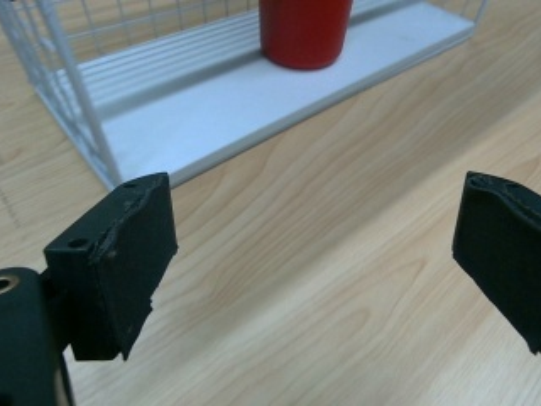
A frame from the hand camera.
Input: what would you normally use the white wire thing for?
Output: it's normally used for holding or storing things.
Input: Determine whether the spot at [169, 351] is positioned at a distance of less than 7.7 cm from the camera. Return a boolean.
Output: false
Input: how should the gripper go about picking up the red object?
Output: grip it gently by its sides and keep it upright, taking care not to bump the wire frame.
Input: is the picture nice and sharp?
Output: not really, it looks a bit soft and blurry, especially toward the back.
